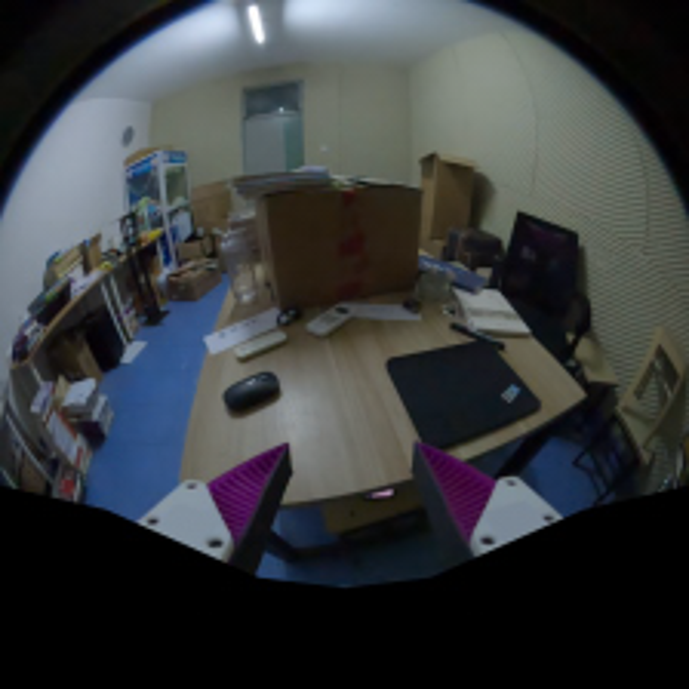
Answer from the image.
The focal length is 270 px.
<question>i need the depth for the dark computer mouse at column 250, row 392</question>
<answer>42.9 cm</answer>
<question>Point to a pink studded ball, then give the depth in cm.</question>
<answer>Not visible</answer>
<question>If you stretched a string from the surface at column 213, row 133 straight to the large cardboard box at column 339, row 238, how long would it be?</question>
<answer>371.4 cm</answer>
